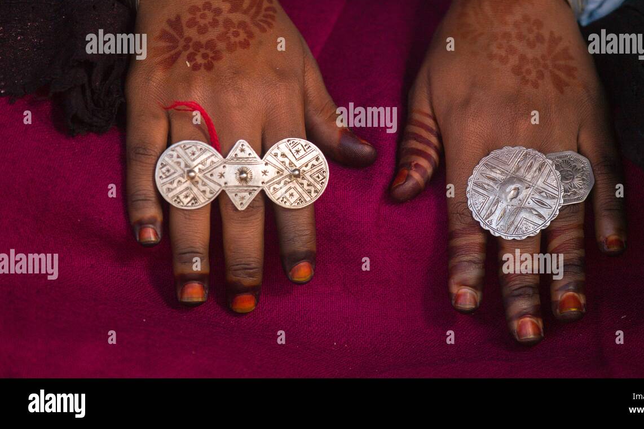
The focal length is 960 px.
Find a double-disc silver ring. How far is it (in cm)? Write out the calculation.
Location: (242, 174)
Opposite edges: (155, 175), (327, 172)
Apparent size = √((327 − 155)² + (175 − 172)²) = 172 px
Actual size ≈ 7.8 cm
Distance = focal length × actual size ÷ apparent size = 960 × 7.8 ÷ 172 = 43.5 cm
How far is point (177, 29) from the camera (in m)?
0.460
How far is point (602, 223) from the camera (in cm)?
43.6
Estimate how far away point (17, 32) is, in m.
0.443
